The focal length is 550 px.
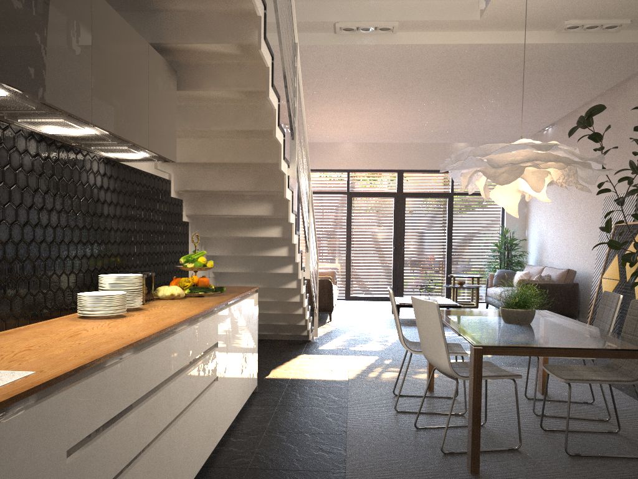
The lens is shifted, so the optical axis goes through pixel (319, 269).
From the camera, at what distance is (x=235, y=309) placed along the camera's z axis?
3714 millimetres

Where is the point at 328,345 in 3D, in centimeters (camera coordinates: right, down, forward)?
(11, 93, 680)

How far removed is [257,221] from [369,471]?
245cm

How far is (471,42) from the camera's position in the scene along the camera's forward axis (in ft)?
19.4

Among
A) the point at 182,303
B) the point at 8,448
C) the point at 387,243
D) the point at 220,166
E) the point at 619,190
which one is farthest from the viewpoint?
the point at 387,243

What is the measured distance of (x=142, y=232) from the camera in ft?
11.9

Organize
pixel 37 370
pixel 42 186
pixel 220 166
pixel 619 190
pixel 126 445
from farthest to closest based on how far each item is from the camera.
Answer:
1. pixel 619 190
2. pixel 220 166
3. pixel 42 186
4. pixel 126 445
5. pixel 37 370

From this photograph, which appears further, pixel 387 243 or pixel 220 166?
pixel 387 243

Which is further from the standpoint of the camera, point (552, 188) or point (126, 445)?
point (552, 188)

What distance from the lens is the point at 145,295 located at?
10.8 ft

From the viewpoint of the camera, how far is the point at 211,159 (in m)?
3.89

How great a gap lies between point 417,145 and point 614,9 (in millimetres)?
6743

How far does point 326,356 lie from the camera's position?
6154mm

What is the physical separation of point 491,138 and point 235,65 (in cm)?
886

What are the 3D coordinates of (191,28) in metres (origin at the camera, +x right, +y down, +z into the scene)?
(-0.69, -1.30, 2.98)

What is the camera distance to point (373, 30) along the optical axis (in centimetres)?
586

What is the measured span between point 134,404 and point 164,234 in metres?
2.16

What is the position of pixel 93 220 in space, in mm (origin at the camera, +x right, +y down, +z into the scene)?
(-1198, -262, 2927)

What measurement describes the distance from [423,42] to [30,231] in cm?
487

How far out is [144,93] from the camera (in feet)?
8.89

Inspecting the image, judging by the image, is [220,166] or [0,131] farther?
[220,166]

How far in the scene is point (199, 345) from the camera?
9.34ft

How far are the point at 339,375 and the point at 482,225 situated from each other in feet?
26.0
